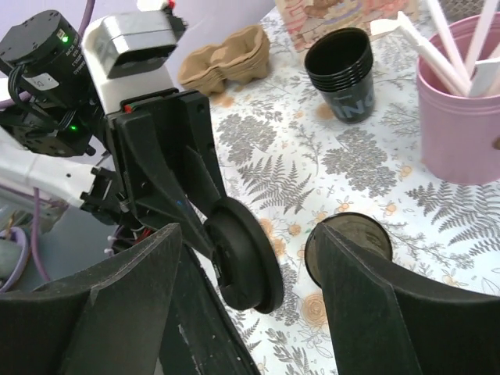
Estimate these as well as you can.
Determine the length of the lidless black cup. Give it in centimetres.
13.5 centimeters
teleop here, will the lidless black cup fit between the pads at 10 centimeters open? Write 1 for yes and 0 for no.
1
